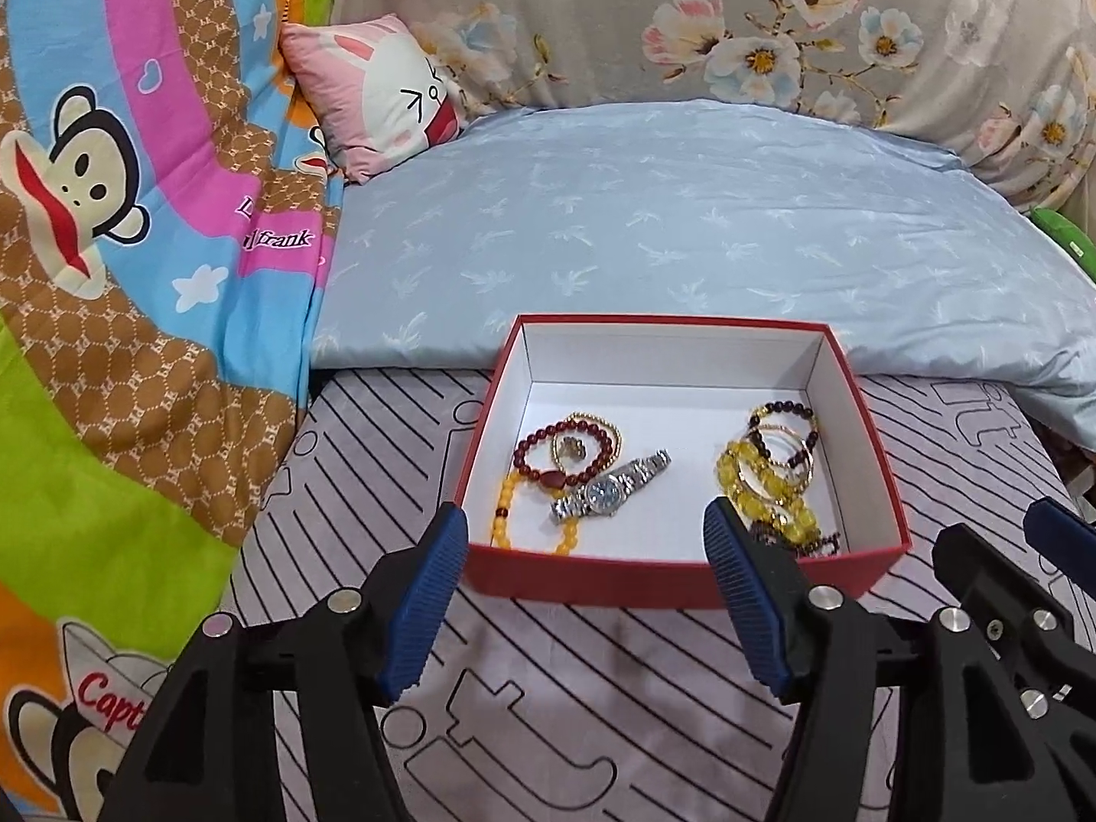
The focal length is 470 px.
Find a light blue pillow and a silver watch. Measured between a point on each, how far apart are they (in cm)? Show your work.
Light blue pillow: at (706, 237), depth ≈ 47.9 cm
Silver watch: at (610, 488), depth ≈ 28.8 cm
Gap across the image ≈ 25.0 cm
Depth gap = 47.9 − 28.8 = 19.1 cm
Total distance = √(gap across the image² + depth gap²) = √(25.0² + 19.1²) = 31.5 cm
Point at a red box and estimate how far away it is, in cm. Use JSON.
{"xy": [680, 576], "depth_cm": 19.9}
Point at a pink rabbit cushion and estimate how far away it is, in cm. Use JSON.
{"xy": [378, 94], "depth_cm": 66.8}
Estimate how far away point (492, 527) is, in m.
0.271
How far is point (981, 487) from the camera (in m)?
0.259
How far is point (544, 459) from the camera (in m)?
0.318
